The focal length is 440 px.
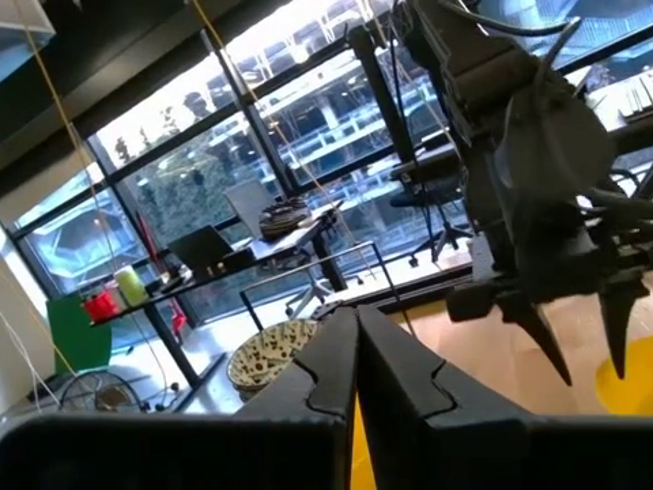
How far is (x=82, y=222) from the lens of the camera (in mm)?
3756

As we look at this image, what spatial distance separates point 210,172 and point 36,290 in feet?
6.797

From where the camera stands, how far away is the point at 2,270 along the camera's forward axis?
375.7 centimetres

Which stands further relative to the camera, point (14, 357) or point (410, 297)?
point (14, 357)

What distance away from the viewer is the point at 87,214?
3.727 metres

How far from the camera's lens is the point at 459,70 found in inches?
17.27

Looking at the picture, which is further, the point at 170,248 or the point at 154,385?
the point at 154,385

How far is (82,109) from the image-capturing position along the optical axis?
3317 millimetres

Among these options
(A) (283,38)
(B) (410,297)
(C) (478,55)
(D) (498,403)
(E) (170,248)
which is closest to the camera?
(D) (498,403)

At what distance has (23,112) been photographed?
339.1 centimetres

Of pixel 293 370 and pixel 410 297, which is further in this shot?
pixel 410 297

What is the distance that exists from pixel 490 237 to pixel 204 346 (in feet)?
10.428

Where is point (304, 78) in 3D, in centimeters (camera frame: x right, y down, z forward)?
(-16.3, -119.3, 315.2)

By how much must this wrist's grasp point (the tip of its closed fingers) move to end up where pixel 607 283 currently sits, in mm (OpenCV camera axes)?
(212, 10, 237)

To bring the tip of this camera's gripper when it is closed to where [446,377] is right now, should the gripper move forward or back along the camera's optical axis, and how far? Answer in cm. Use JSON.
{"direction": "back", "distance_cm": 4.2}

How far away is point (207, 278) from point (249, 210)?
901 mm

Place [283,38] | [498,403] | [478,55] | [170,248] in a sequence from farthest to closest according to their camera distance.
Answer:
1. [283,38]
2. [170,248]
3. [478,55]
4. [498,403]

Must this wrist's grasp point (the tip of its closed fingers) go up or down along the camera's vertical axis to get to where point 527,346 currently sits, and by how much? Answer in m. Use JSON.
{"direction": "down", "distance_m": 0.101}

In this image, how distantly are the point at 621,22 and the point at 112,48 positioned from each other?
3.351 metres

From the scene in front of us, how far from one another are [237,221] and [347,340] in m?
3.507

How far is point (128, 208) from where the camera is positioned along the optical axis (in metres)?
3.632

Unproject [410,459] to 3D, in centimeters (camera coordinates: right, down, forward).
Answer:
(1.2, 3.1, 6.3)

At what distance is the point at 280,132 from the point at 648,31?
7.844 feet

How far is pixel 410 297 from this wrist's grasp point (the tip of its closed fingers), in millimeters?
662

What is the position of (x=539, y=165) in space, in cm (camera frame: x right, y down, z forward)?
(14.9, -5.6, 31.0)

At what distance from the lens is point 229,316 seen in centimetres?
364.2

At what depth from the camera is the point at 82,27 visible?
3.132m
